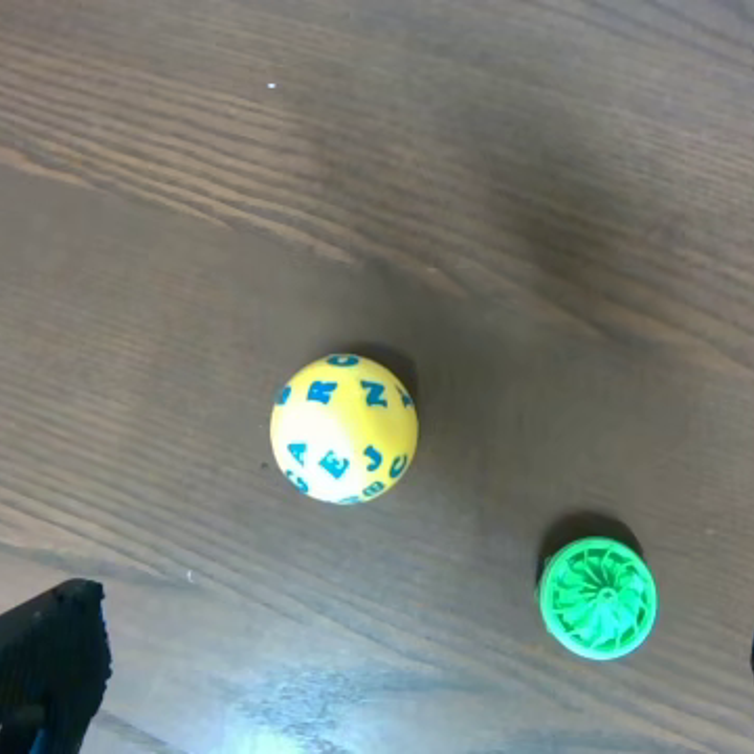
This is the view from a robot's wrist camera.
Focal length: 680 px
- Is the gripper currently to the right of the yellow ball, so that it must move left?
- yes
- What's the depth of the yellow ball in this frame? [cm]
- 28.1 cm
